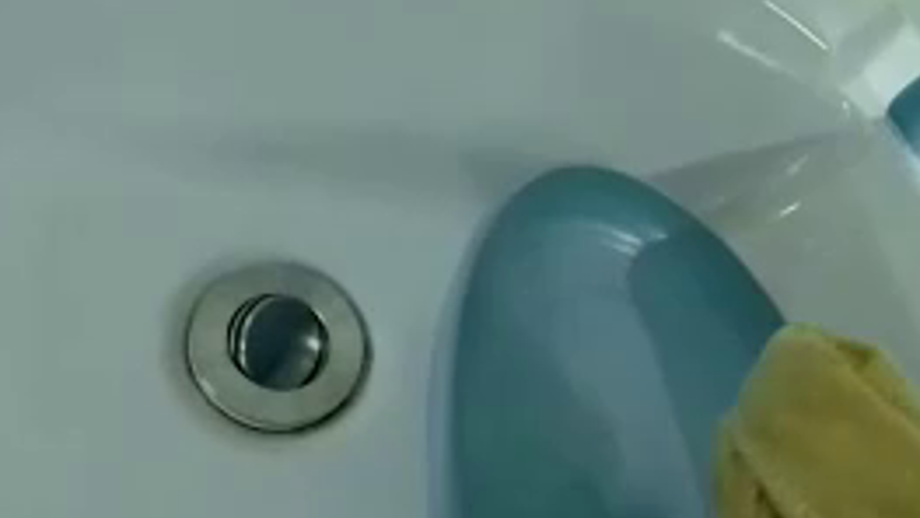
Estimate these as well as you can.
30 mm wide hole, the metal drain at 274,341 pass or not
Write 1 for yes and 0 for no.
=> 0
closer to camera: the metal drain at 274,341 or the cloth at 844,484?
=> The nearer to the camera, of the metal drain at 274,341 and the cloth at 844,484, is the cloth.
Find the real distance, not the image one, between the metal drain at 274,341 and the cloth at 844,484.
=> A string stretched from the metal drain at 274,341 to the cloth at 844,484 would measure 174 mm.
